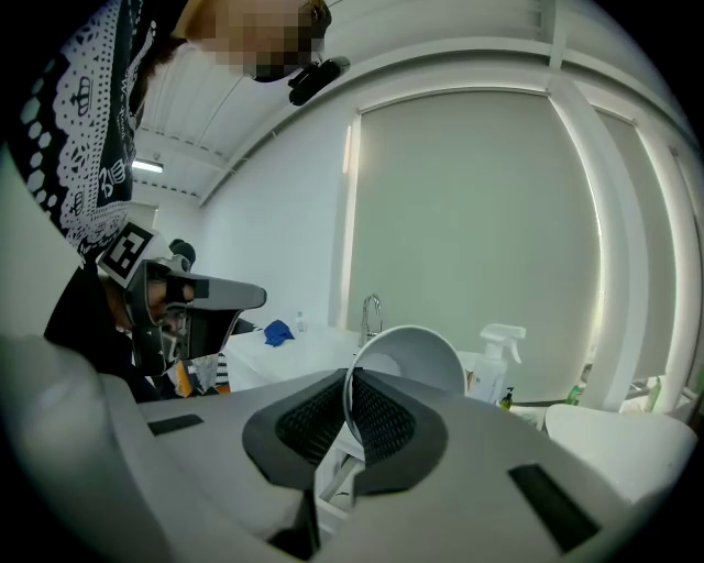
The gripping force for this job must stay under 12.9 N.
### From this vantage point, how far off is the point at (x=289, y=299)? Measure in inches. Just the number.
43.7

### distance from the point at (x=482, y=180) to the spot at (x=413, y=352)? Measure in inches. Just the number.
42.3

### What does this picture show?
A gripper holds a pale, hollow object in a white room with a sink tap, a spray bottle and covered windows, while a person with a blurred face holds another gripper on the left.

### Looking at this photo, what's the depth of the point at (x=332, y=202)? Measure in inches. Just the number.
37.5

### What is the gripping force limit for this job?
Under 12.9 N

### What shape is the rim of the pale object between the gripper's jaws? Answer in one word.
Round

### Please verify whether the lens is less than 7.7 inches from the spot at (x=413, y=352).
yes

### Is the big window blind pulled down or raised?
The big window blind is pulled down.

